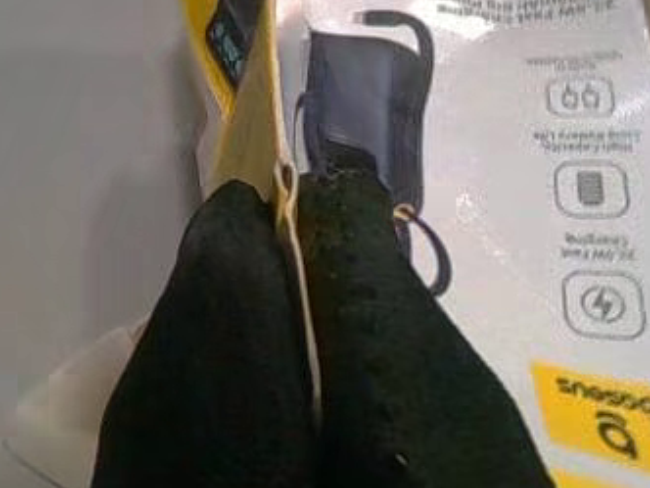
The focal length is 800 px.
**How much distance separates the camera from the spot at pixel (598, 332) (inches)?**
Maybe 4.9 in.

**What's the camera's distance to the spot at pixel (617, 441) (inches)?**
I'd say 4.5 in.

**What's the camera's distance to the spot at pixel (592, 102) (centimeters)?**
About 15.0 cm.

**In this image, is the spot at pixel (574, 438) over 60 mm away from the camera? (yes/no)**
yes

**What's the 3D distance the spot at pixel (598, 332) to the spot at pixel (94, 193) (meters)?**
Around 0.161 m.

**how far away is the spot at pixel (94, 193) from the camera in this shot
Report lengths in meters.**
Roughly 0.238 m.

